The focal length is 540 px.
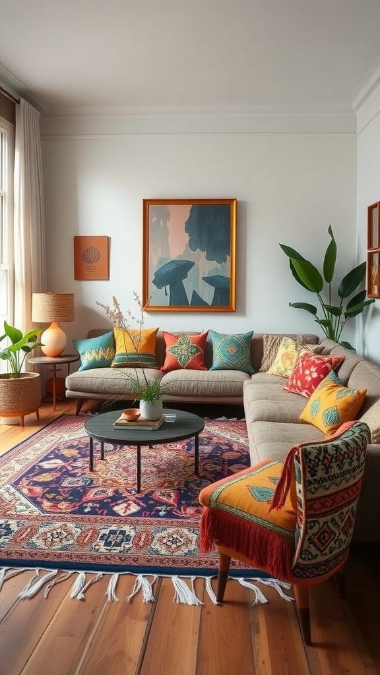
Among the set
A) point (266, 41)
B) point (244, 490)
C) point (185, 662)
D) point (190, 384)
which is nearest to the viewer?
point (185, 662)

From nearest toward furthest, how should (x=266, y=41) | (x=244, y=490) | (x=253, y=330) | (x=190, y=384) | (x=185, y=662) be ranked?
1. (x=185, y=662)
2. (x=244, y=490)
3. (x=266, y=41)
4. (x=190, y=384)
5. (x=253, y=330)

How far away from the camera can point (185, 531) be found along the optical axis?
2.65 meters

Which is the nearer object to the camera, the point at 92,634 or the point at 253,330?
the point at 92,634

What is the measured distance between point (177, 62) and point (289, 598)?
3994mm

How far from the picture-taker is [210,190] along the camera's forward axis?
18.4ft

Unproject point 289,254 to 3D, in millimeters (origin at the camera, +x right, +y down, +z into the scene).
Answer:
(954, -797, 5180)

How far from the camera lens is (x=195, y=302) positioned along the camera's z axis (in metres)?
5.68

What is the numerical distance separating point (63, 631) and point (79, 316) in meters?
4.23

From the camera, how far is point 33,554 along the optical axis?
7.91ft

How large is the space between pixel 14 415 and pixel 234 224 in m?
2.83

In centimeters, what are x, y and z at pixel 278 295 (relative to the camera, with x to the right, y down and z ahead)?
(91, -43, 562)

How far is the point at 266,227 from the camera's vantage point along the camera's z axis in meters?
5.59

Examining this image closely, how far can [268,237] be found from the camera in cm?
559

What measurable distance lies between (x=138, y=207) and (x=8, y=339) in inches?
74.7

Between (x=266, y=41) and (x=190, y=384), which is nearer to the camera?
(x=266, y=41)

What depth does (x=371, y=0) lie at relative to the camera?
3.42 metres

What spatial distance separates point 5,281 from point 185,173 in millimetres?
2122

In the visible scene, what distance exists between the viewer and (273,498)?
1.90 meters

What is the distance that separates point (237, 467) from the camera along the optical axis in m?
3.59

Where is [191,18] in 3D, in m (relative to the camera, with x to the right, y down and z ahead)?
(0.01, -2.15, 3.65)

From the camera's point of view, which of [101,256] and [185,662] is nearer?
[185,662]

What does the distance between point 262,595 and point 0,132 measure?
4.60 m
